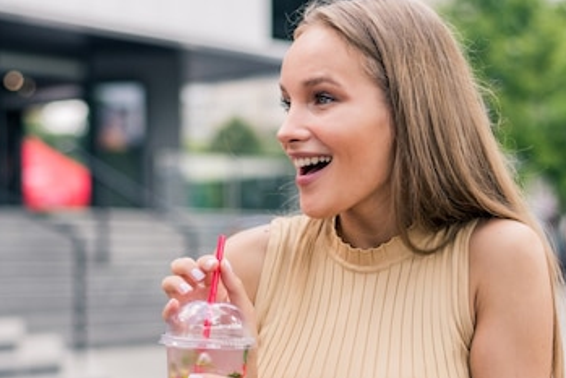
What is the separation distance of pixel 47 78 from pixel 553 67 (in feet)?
56.6

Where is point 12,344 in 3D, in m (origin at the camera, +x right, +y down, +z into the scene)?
(-2.26, 1.30, 9.92)

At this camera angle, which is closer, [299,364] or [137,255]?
[299,364]

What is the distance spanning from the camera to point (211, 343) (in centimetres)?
178

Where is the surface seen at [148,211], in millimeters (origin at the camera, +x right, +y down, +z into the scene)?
(-2272, 383, 20187)

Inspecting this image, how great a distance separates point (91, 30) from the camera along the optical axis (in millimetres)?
19417

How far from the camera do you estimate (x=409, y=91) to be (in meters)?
2.06

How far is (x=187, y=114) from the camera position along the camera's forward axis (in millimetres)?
23458

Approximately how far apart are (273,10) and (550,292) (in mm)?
1631

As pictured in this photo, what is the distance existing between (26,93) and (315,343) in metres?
20.9

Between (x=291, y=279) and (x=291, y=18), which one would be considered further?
(x=291, y=18)

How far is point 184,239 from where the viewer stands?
1736 centimetres

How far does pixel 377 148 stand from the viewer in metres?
2.08

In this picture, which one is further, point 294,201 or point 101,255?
point 101,255

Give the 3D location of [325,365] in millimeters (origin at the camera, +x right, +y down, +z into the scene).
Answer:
(74, 310, 2086)

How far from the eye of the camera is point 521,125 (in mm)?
34924

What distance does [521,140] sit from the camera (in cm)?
3515

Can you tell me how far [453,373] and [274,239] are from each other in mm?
476

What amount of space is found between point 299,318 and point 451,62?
21.2 inches

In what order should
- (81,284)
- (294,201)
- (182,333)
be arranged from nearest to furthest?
(182,333) < (294,201) < (81,284)

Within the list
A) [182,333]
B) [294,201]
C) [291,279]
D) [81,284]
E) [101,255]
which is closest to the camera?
[182,333]

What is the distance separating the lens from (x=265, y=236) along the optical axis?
2.35 m

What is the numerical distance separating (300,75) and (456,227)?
40 cm
